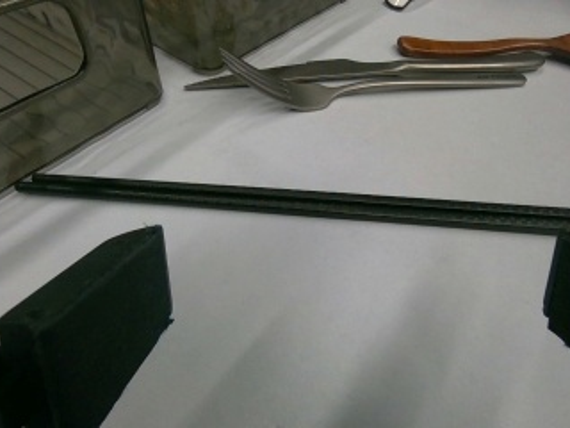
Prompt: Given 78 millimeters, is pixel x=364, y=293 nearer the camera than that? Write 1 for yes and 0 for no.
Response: 0

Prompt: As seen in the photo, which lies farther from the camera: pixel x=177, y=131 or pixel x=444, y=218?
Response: Pixel x=177, y=131.

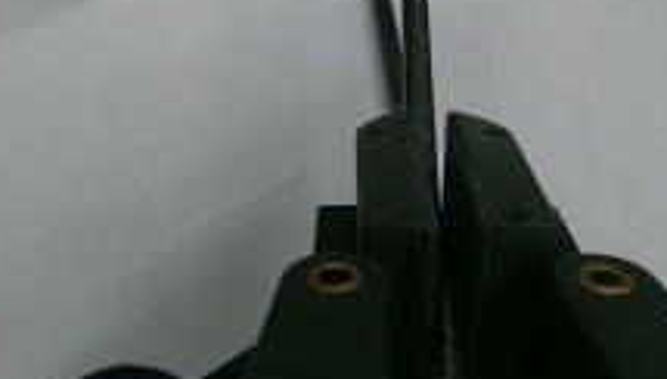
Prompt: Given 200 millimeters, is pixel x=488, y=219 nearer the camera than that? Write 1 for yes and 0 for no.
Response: 1

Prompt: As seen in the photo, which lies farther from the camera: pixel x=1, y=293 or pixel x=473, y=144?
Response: Pixel x=1, y=293.

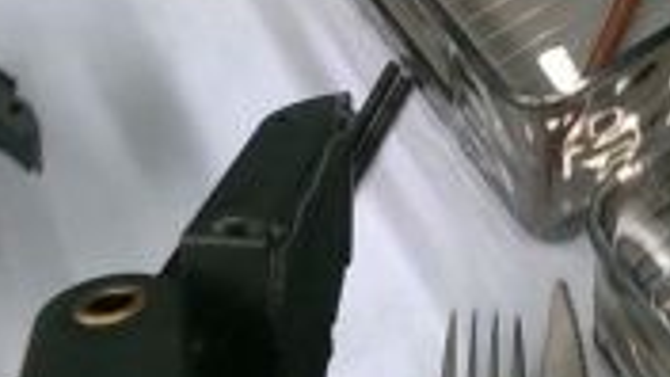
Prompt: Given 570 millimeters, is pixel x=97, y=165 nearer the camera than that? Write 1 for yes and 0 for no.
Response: 1

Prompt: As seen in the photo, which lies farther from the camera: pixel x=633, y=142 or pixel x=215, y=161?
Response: Pixel x=215, y=161.

